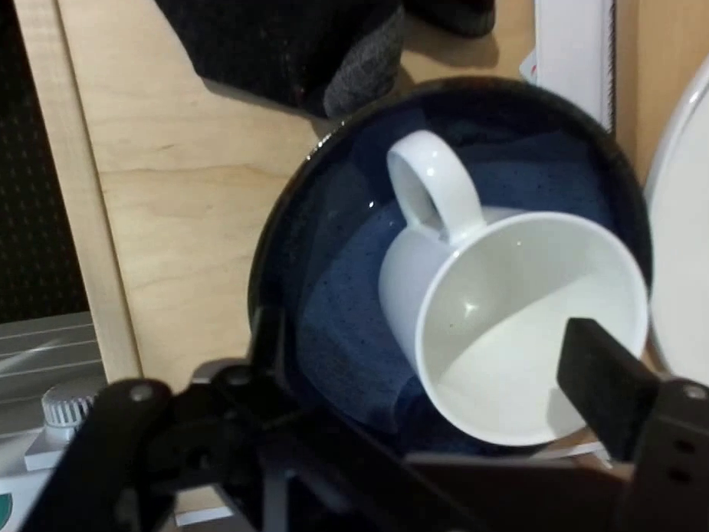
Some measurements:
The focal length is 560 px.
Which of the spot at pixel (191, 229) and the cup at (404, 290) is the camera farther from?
The spot at pixel (191, 229).
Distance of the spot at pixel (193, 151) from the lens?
28.8cm.
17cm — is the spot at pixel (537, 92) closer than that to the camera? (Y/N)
N.
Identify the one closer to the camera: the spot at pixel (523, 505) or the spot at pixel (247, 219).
The spot at pixel (523, 505).
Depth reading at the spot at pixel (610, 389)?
13.8cm.
